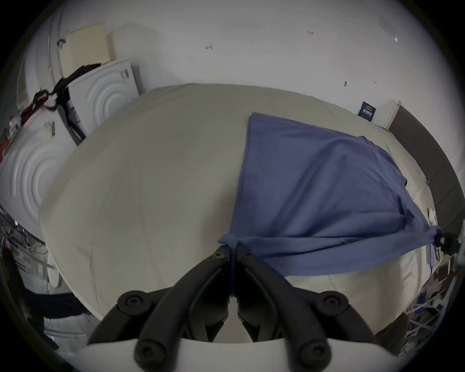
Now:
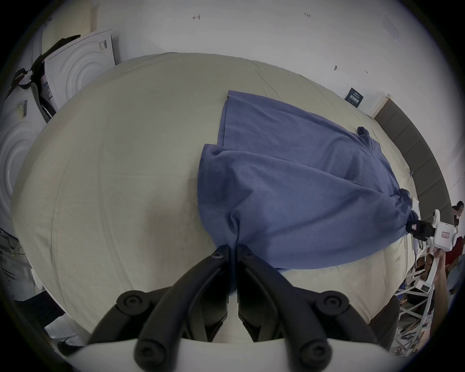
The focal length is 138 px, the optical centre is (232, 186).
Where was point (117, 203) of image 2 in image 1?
[155, 225]
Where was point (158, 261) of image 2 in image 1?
[186, 270]
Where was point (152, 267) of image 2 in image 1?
[181, 273]
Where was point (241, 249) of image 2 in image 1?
on the gripper
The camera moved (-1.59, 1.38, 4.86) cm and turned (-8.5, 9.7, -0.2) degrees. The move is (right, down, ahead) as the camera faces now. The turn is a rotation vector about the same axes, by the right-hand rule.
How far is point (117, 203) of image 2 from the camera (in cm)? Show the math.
Match in image 1: (155, 225)
Lens distortion: too large to triangulate
Depth by eye ≈ 12.9 cm
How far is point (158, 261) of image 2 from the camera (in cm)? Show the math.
Match in image 1: (186, 270)
Lens distortion: too large to triangulate
Depth by eye ≈ 11.4 cm
